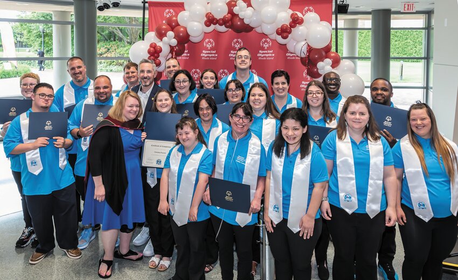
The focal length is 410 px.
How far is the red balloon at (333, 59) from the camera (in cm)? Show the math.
Opposite edges: (329, 52), (337, 66)
True size ≈ 22.5 cm
Size in the image = √((337 - 329)² + (66 - 52)²) = 16 px
Depth = focal length × true size / size in the image = 410 × 22.5 / 16 = 576.6 cm
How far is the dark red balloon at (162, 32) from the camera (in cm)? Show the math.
Opposite edges: (156, 36), (168, 24)
True size ≈ 23.5 cm
Size in the image = √((168 - 156)² + (36 - 24)²) = 17 px
Depth = focal length × true size / size in the image = 410 × 23.5 / 17 = 566.8 cm
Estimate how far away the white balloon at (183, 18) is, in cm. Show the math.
Opposite edges: (185, 10), (185, 26)
True size ≈ 22.6 cm
Size in the image = 26 - 10 = 16 px
Depth = focal length × true size / size in the image = 410 × 22.6 / 16 = 579.1 cm
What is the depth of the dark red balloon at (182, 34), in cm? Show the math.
Opposite edges: (180, 25), (180, 43)
True size ≈ 25.4 cm
Size in the image = 43 - 25 = 18 px
Depth = focal length × true size / size in the image = 410 × 25.4 / 18 = 578.6 cm
